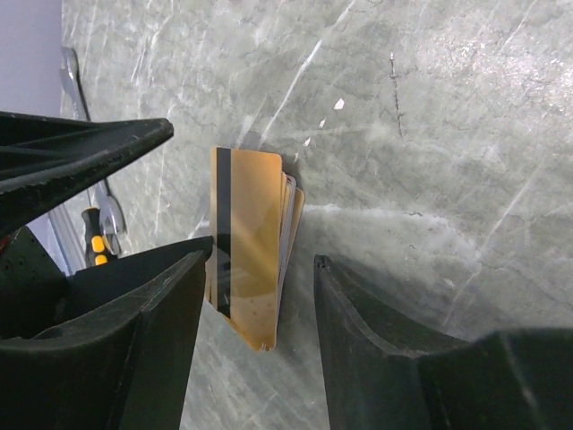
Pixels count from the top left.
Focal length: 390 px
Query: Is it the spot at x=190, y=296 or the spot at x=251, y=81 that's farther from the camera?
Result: spot at x=251, y=81
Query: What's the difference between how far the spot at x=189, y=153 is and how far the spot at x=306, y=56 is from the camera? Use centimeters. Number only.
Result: 7.9
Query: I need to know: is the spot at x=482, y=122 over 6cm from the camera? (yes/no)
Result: yes
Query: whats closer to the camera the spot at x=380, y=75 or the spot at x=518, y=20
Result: spot at x=518, y=20
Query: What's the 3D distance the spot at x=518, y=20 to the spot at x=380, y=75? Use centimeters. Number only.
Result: 4.0
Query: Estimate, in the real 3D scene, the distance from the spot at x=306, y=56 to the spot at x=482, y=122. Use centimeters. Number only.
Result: 7.1
